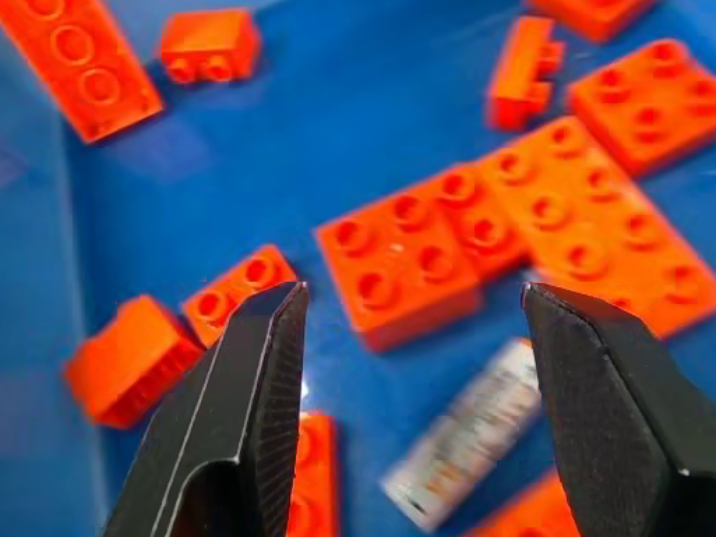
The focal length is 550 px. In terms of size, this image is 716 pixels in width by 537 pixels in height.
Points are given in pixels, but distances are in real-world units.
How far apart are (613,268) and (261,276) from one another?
0.09 metres

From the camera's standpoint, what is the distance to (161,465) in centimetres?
6.0

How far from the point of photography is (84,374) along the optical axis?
146 millimetres

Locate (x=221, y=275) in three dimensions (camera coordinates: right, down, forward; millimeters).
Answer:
(-43, 2, 170)

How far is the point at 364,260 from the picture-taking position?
0.14 m

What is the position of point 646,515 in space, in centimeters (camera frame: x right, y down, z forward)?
(3.3, 2.8, 6.4)

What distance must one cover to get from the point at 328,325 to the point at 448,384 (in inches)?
1.45

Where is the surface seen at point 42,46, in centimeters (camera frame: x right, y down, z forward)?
(-10.7, -7.5, 17.9)

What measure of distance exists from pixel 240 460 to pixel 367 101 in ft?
0.50

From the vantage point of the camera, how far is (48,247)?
17.1 centimetres

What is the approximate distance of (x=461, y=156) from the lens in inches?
6.75

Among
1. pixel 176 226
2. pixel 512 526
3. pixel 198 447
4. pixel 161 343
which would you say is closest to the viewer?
pixel 198 447

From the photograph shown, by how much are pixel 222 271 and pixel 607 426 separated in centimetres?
12.5

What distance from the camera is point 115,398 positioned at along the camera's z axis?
14.1cm

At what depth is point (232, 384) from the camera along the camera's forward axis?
6.8 centimetres

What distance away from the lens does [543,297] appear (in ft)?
0.32

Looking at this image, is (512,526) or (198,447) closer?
(198,447)

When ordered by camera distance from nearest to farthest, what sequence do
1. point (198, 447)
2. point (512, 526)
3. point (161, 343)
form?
1. point (198, 447)
2. point (512, 526)
3. point (161, 343)

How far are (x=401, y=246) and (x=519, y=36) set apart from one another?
0.280ft

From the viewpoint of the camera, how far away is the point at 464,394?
0.454 feet

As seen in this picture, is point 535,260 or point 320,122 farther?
point 320,122

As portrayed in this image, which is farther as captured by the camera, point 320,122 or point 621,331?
point 320,122

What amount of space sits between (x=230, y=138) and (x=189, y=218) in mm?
33
